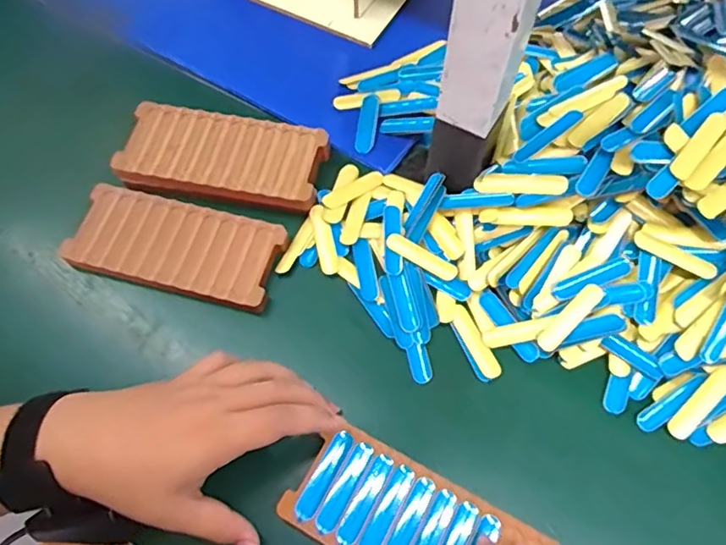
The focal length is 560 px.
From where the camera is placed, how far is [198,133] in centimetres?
49.7

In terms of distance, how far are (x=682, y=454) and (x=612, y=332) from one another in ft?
0.314

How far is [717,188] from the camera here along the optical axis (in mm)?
394

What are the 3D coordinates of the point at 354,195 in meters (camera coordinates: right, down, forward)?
(-0.008, -0.067, 0.488)

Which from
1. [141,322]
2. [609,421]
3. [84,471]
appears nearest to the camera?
[84,471]

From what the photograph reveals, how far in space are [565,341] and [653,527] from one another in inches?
5.34

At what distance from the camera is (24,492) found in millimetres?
331

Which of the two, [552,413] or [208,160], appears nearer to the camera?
[552,413]

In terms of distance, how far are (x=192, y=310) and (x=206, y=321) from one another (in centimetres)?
1.6

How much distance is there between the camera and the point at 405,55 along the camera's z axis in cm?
57.1

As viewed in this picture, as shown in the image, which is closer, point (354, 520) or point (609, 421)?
point (354, 520)

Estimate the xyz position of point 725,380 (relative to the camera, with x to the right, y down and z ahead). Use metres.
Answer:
(0.262, 0.078, 0.406)

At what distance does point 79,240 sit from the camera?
1.531ft

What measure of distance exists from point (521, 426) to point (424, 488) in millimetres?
92

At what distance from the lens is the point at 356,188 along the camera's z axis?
0.492m

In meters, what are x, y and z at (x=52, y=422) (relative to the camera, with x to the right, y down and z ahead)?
(-0.183, 0.089, 0.331)

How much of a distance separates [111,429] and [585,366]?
0.329m

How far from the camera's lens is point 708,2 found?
59.1 cm

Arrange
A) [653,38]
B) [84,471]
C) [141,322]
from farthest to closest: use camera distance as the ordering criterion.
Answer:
1. [653,38]
2. [141,322]
3. [84,471]

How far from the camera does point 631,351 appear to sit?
416 millimetres

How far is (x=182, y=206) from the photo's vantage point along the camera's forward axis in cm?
47.8

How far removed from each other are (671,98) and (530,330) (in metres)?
0.207
